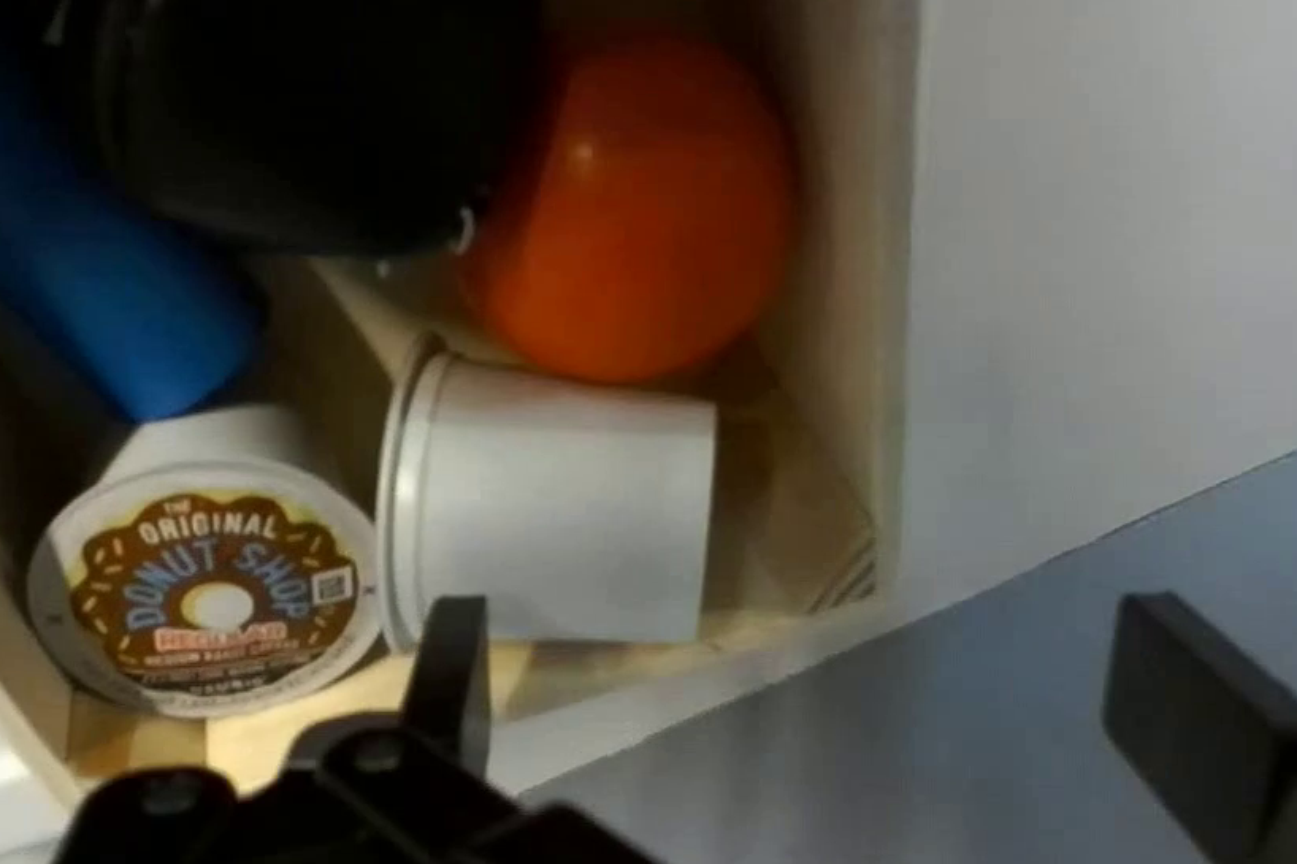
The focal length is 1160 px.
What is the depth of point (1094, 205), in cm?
36.5
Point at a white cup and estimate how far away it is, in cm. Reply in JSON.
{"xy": [543, 473], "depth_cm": 16.6}
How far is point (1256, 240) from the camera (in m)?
0.395
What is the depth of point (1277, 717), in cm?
12.5
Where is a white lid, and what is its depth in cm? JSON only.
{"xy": [205, 563], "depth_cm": 16.5}
